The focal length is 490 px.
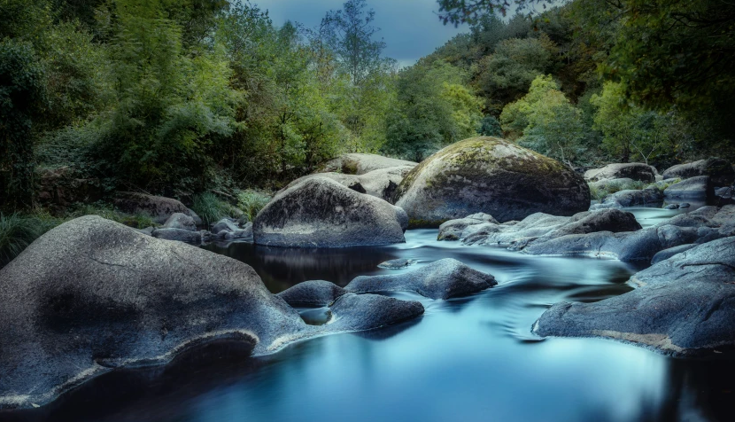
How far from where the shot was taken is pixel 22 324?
3866mm

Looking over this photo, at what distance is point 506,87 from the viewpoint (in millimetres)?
60341

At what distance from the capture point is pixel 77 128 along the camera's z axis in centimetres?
1870

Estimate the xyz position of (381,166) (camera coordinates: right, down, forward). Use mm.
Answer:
(596, -1939, 21376)

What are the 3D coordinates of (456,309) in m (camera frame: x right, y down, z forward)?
(1.07, 1.19, 5.94)

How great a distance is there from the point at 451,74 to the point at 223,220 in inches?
1676

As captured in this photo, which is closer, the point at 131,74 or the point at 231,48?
the point at 131,74

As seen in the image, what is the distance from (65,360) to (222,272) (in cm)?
150

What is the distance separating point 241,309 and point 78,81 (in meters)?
19.0

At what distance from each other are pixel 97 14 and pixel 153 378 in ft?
64.3

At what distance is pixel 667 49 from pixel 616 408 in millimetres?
3824

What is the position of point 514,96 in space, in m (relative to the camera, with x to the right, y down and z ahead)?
(18.11, -14.17, 60.87)

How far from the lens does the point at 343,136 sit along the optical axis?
1073 inches

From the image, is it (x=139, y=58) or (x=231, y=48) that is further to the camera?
(x=231, y=48)

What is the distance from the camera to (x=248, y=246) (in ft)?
39.3

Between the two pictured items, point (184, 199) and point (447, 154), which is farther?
point (184, 199)

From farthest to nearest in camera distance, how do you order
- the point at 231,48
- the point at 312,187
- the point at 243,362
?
the point at 231,48, the point at 312,187, the point at 243,362

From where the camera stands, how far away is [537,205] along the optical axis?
1356 centimetres

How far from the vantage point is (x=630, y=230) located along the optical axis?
1002 centimetres

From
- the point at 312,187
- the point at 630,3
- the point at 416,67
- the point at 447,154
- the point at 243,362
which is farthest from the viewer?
the point at 416,67

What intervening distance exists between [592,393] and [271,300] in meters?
3.04

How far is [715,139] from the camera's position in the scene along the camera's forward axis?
12.2 m

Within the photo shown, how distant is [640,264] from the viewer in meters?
7.81
